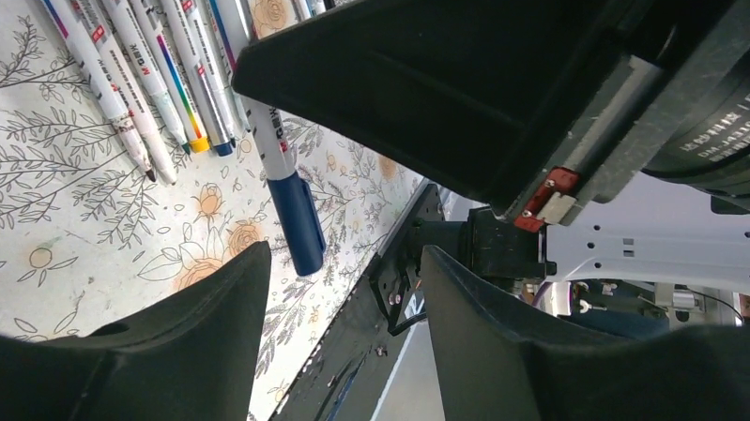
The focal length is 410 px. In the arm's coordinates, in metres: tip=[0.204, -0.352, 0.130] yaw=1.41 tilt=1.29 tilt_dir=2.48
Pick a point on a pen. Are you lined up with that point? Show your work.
Pen: at (71, 29)
Where the gripper would land if lowered straight down: (152, 251)
Error right in the image ~ -0.052 m
Error up in the image ~ 0.095 m
Image right, in the arm's axes = (cos(yaw), sin(yaw)) = (cos(1.41), sin(1.41)) = (0.160, 0.987)
Image up, in the arm's axes = (-sin(yaw), cos(yaw)) = (-0.987, 0.160)
Move = error right * image right + error up * image up = -0.052 * (0.160, 0.987) + 0.095 * (-0.987, 0.160) = (-0.102, -0.036) m
New position = tip + move = (0.204, -0.352) + (-0.102, -0.036) = (0.102, -0.388) m
Length of the move = sqrt((-0.102)**2 + (-0.036)**2) = 0.108 m
Lined up (within 0.02 m)? 0.108 >= 0.02, so no
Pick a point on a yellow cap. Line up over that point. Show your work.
Yellow cap: at (201, 146)
Where the gripper would land if lowered straight down: (152, 251)
Error right in the image ~ 0.020 m
Error up in the image ~ 0.059 m
Image right, in the arm's axes = (cos(yaw), sin(yaw)) = (cos(1.41), sin(1.41)) = (0.160, 0.987)
Image up, in the arm's axes = (-sin(yaw), cos(yaw)) = (-0.987, 0.160)
Move = error right * image right + error up * image up = 0.020 * (0.160, 0.987) + 0.059 * (-0.987, 0.160) = (-0.055, 0.029) m
New position = tip + move = (0.204, -0.352) + (-0.055, 0.029) = (0.149, -0.323) m
Length of the move = sqrt((-0.055)**2 + 0.029**2) = 0.062 m
Lined up to begin with (within 0.02 m)? 0.062 >= 0.02, so no
